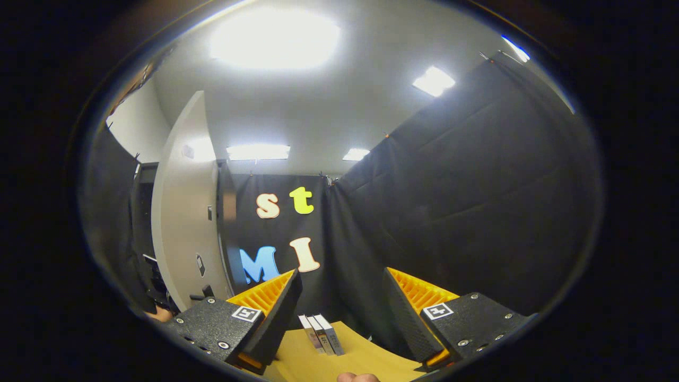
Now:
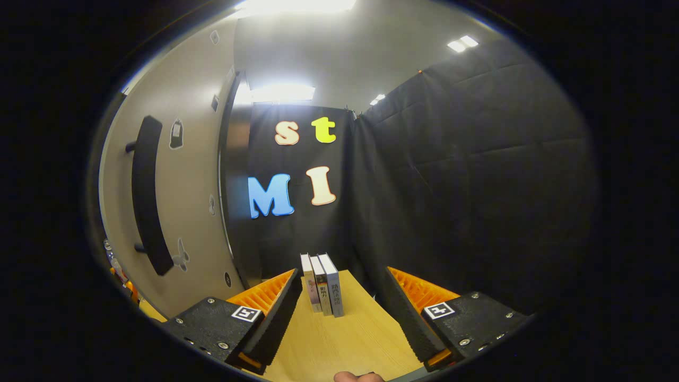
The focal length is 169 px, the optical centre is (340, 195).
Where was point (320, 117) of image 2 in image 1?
[297, 187]
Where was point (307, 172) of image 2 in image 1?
[291, 243]
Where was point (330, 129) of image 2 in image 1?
[307, 200]
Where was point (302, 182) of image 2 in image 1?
[287, 252]
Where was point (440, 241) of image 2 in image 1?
hidden
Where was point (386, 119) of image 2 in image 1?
[358, 188]
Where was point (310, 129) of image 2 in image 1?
[288, 201]
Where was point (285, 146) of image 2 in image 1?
[267, 219]
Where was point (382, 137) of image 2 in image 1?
[356, 205]
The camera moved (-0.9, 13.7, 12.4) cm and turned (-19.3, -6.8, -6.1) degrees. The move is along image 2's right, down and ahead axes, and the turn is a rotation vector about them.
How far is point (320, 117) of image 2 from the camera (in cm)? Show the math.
Same point in image 1: (297, 187)
Lens distortion: too large to triangulate
Estimated depth ~ 136.5 cm
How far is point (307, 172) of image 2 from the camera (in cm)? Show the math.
Same point in image 1: (291, 243)
Lens distortion: too large to triangulate
Estimated depth ~ 117.2 cm
